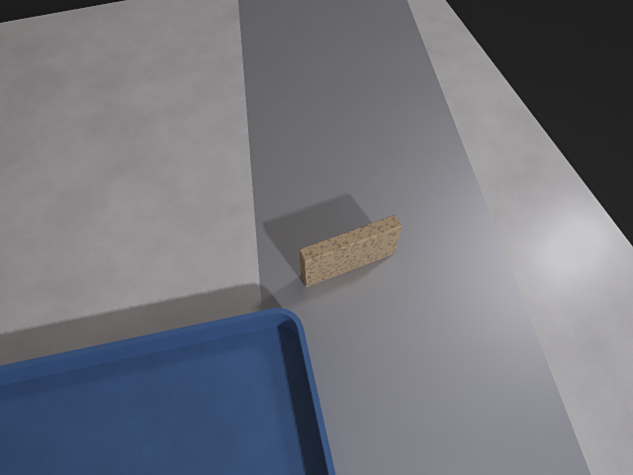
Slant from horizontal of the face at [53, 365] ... 89 deg
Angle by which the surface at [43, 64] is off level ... 0 deg
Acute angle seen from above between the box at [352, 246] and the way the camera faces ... 68 deg
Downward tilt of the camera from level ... 59 deg
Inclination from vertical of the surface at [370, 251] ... 0 deg
